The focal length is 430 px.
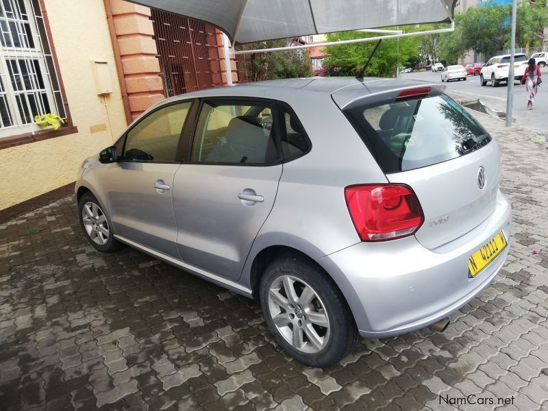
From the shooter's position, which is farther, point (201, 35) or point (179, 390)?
point (201, 35)

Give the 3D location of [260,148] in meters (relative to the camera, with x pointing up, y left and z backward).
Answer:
(0.36, 0.08, -2.75)

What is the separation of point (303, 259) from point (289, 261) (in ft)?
0.32

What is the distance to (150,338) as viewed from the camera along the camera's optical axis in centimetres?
302

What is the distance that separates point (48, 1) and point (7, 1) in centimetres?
66

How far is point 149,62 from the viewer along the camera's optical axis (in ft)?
28.0

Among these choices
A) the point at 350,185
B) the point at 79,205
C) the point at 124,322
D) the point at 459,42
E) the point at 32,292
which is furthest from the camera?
the point at 459,42

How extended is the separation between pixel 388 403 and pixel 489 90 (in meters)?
26.6

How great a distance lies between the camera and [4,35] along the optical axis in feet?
20.2

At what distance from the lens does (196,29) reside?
11133mm

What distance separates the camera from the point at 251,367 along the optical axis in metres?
2.67

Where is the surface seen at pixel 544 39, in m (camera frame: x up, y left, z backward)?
(19.98, -32.51, -52.31)

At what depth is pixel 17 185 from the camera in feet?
20.3

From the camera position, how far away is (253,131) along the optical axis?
2.85 metres

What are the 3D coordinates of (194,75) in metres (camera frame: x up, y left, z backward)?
(3.28, 2.01, -10.95)

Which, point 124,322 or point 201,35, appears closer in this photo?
point 124,322

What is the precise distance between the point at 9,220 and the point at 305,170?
528cm

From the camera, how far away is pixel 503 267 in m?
3.78

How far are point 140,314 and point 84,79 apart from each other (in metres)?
5.61

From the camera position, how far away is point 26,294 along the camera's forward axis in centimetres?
379

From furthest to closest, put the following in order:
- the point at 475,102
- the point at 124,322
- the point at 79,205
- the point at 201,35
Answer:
the point at 475,102 → the point at 201,35 → the point at 79,205 → the point at 124,322

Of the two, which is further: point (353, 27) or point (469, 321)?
point (353, 27)

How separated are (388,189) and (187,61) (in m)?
9.57
